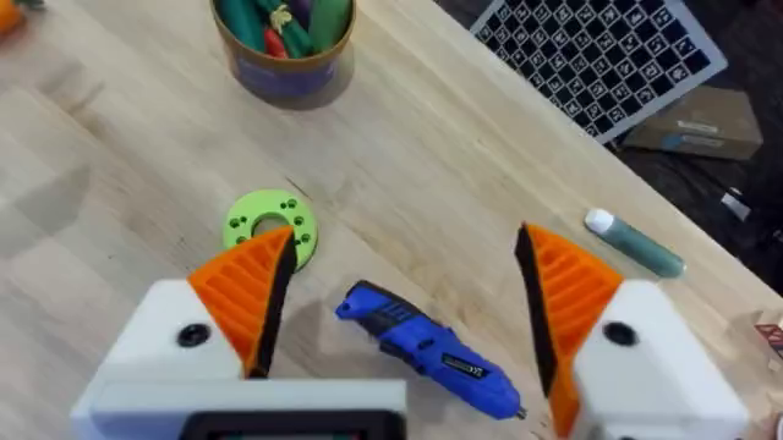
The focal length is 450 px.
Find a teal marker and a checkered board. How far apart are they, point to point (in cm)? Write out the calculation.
Teal marker: pixel (635, 242), depth: about 54.7 cm
Checkered board: pixel (606, 53), depth: about 143.3 cm
Offset across the image: about 66.8 cm
Depth offset = 143.3 - 54.7 = 88.6 cm
Distance = sqrt(offset across the image^2 + depth offset^2) = sqrt(66.8^2 + 88.6^2) = 111.0 cm
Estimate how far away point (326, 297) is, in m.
0.45
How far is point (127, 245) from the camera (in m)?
0.42
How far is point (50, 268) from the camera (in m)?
0.40
